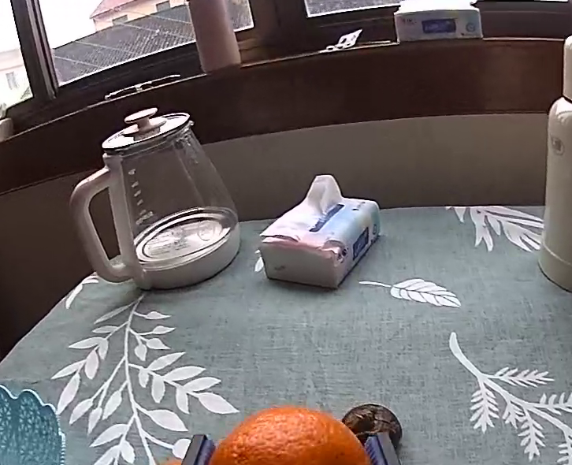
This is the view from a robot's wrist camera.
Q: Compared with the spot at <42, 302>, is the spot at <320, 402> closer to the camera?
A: yes
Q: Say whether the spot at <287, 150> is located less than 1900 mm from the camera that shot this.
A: yes
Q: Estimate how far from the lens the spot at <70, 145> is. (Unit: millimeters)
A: 856
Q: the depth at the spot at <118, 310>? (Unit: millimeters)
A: 547
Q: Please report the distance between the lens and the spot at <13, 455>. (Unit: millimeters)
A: 336
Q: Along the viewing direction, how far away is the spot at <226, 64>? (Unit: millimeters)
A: 764
